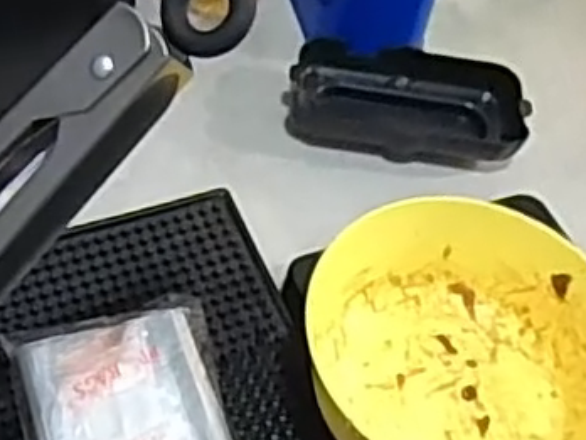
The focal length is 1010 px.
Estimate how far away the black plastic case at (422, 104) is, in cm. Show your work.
Edges: (288, 86), (528, 126)
Physical size ≈ 12.0 cm
Apparent size = sqrt((528 - 288)^2 + (126 - 86)^2) = 243 px
Depth = focal length * physical size / apparent size = 1010 * 12.0 / 243 = 49.9 cm
